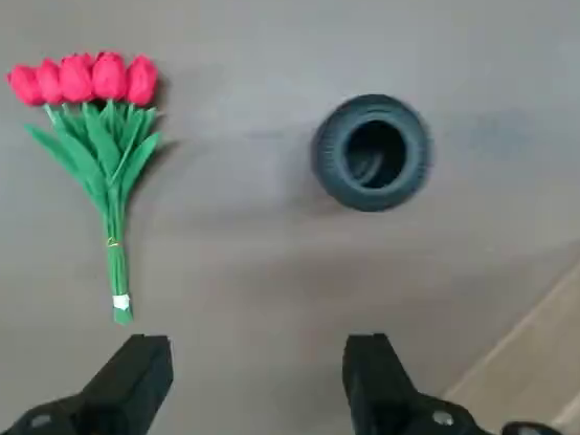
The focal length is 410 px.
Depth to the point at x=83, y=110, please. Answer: Estimated at 0.443 m.
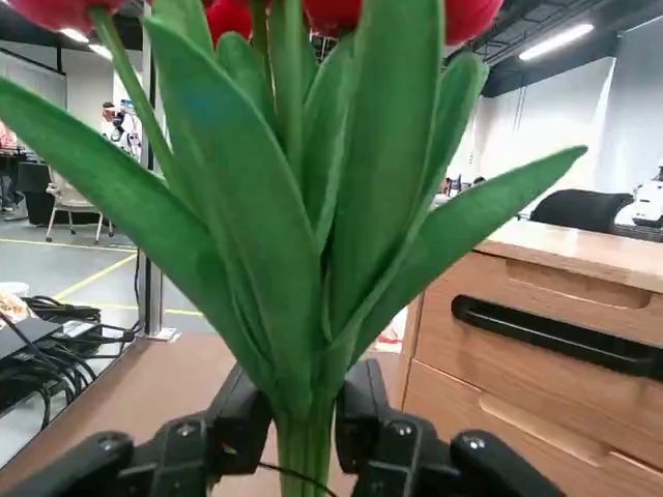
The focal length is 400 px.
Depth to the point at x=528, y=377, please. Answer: Estimated at 0.406 m.
